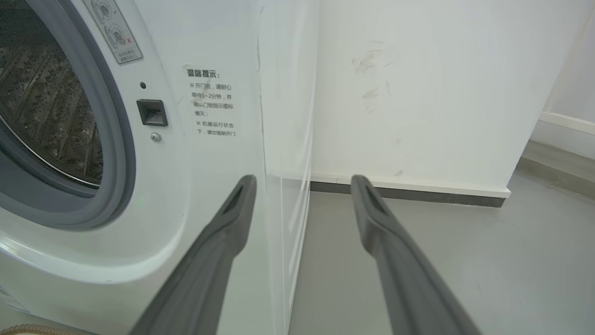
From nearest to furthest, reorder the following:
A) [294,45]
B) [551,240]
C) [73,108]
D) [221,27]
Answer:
[221,27] → [294,45] → [73,108] → [551,240]

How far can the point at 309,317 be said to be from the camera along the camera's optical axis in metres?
0.53

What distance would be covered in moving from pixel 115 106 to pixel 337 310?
0.56m

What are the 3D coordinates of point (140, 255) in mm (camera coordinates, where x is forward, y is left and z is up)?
(310, 203, -115)

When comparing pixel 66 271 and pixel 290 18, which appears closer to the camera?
pixel 290 18

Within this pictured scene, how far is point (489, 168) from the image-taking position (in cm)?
78.8

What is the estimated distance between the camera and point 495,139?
2.436ft

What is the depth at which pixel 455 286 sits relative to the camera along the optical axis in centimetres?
56.4

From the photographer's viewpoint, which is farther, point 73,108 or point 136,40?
point 73,108

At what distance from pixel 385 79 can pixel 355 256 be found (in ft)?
1.73

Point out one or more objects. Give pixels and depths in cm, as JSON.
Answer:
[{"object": "drum", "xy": [47, 107], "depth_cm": 50.0}]

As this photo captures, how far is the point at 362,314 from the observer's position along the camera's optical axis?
52.8 centimetres

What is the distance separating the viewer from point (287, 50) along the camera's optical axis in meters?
0.24

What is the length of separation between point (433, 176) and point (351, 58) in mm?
491

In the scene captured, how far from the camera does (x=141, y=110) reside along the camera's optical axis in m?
0.20

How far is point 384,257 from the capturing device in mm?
76

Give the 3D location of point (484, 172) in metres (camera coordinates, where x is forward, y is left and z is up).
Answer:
(0.797, -0.632, -0.016)

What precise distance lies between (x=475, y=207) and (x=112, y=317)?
1.06 m
